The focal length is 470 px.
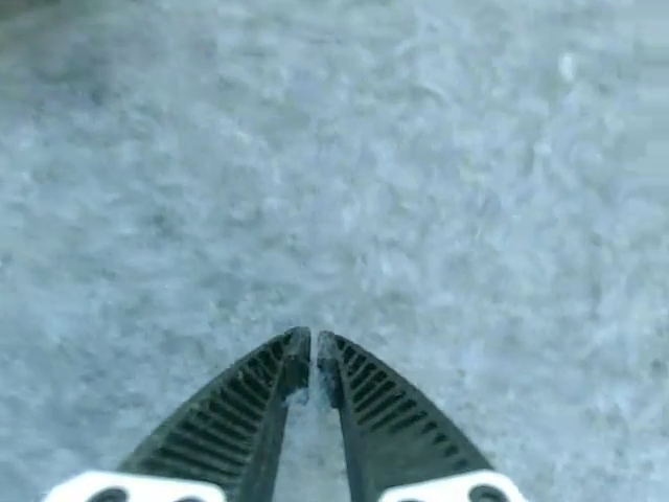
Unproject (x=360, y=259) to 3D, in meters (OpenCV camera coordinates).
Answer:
(0.004, 0.003, 0.142)

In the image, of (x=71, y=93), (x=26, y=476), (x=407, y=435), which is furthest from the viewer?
(x=71, y=93)

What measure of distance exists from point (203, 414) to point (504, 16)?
0.490 feet

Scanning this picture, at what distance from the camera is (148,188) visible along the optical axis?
146 millimetres

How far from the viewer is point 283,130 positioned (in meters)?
0.15

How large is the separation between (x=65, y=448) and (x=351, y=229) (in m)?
0.10

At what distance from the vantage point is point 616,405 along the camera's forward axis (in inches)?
5.28

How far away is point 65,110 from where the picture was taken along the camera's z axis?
0.15 metres

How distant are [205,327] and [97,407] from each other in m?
0.04

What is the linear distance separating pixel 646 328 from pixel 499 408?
4.9 cm

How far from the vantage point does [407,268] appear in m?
0.14

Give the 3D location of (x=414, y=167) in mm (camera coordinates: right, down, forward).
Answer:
(21, -26, 147)

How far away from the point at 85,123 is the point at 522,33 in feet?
0.47

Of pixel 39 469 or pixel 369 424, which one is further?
pixel 39 469

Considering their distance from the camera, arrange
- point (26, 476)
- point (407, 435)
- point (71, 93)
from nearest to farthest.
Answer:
point (407, 435) → point (26, 476) → point (71, 93)

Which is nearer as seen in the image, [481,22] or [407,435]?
[407,435]

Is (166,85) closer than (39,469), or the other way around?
(39,469)

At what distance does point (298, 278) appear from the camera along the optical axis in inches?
5.54

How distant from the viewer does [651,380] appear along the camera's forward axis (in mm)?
135

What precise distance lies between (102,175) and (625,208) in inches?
6.33

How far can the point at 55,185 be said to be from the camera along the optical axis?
0.480ft

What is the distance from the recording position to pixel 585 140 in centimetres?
14.8

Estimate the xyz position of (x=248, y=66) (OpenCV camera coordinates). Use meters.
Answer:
(-0.032, -0.060, 0.153)
